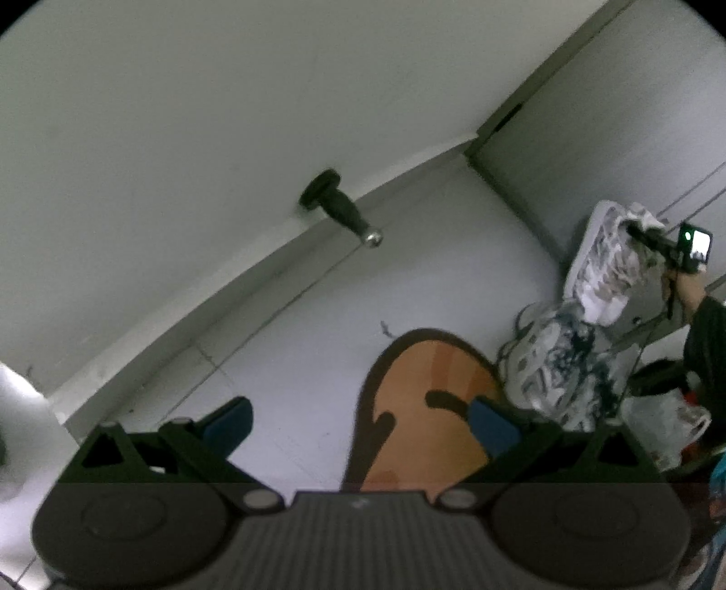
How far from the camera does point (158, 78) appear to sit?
0.07 m

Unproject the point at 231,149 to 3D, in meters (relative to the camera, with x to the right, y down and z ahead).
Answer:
(-0.063, -0.081, 0.139)

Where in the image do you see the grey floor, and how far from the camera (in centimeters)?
[317, 327], 35.7 centimeters

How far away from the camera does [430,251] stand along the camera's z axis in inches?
20.40

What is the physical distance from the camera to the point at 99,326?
0.15 metres

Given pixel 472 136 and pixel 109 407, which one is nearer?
pixel 109 407

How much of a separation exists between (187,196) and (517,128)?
823 millimetres

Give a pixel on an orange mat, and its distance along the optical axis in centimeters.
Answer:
(421, 408), 37.5 centimeters

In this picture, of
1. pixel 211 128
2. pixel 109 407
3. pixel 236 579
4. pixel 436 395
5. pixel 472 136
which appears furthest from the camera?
pixel 472 136

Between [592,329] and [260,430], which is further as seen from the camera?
[592,329]

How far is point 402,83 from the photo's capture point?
0.705 ft

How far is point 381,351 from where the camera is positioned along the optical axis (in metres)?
0.39

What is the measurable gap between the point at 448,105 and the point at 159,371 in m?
0.44

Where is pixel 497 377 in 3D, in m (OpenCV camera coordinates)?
(0.204, 0.090, 0.463)

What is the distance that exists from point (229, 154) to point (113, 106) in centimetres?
7.8

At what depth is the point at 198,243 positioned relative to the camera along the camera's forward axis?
0.611ft

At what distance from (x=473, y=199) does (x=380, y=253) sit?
1.230 feet

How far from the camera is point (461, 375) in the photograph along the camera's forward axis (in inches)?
16.89

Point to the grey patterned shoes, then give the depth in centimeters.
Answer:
(558, 363), 41.9 centimeters

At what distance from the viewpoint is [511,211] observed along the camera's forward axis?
0.79 m
